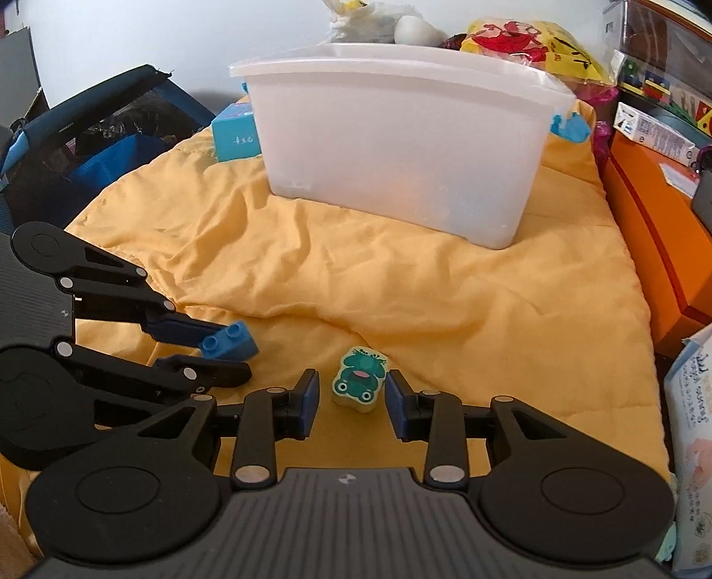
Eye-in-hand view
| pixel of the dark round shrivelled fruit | not in view |
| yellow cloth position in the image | (x=445, y=290) |
